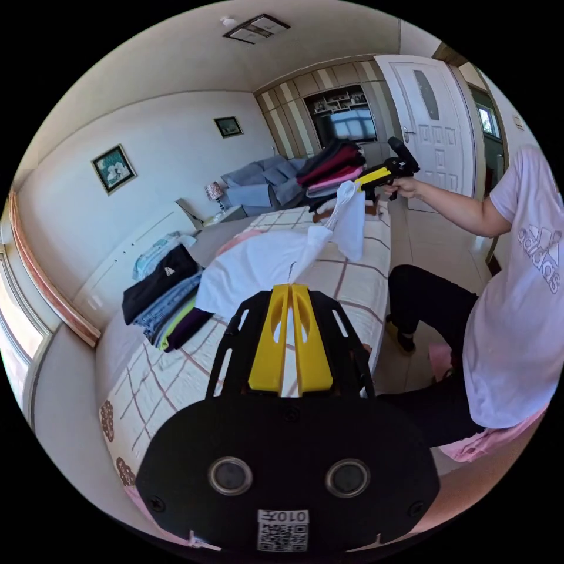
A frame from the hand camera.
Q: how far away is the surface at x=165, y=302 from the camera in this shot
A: 51.9 cm
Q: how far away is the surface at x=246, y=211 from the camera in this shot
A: 227.9 cm
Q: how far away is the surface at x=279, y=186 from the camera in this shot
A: 249.3 cm
